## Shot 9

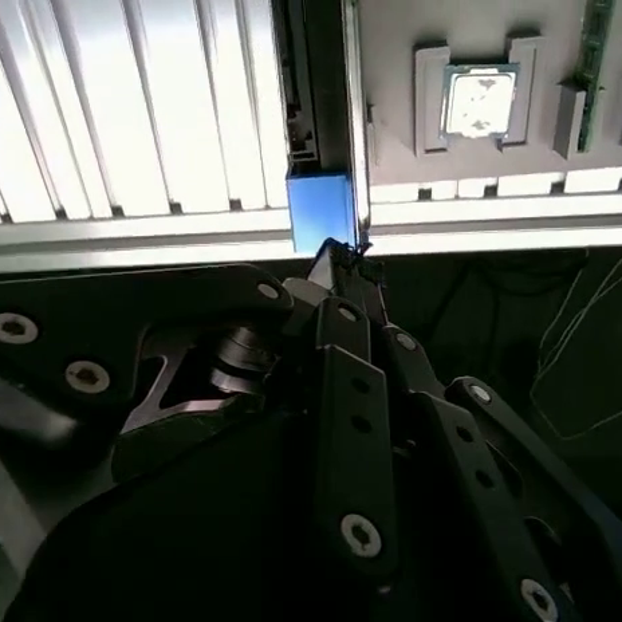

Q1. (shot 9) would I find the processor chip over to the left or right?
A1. right

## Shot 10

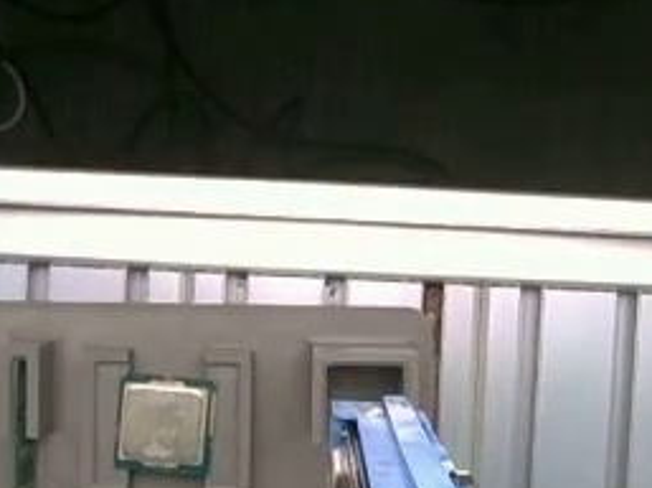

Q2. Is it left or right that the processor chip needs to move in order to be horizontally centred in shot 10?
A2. right

